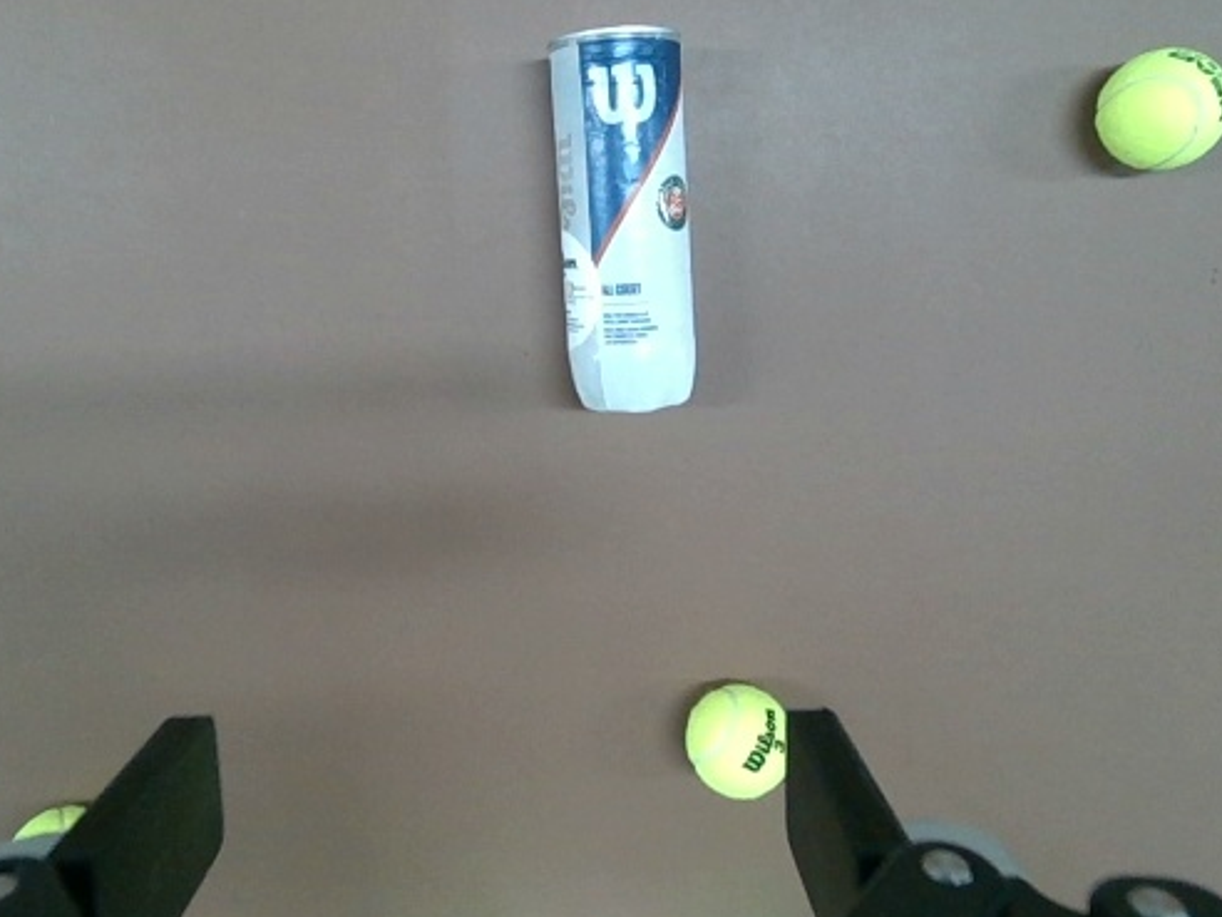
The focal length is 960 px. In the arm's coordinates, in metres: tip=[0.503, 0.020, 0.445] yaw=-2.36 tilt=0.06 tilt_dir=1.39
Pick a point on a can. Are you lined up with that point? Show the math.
Can: at (614, 75)
Spot straight below the gripper: (575, 375)
Error right in the image ≈ 0.023 m
Error up in the image ≈ 0.165 m
Image right, in the arm's axes = (cos(yaw), sin(yaw)) = (cos(-2.36), sin(-2.36)) = (-0.710, -0.704)
Image up, in the arm's axes = (-sin(yaw), cos(yaw)) = (0.704, -0.710)
Move = error right · image right + error up · image up = 0.023 · (-0.710, -0.704) + 0.165 · (0.704, -0.710) = (0.100, -0.133) m
Goal = tip + move = (0.503, 0.020) + (0.100, -0.133) = (0.603, -0.113) m
Length of the move = √(0.100² + (-0.133)²) = 0.166 m
Lined up (within 0.02 m)? 0.166 ≥ 0.02, so no
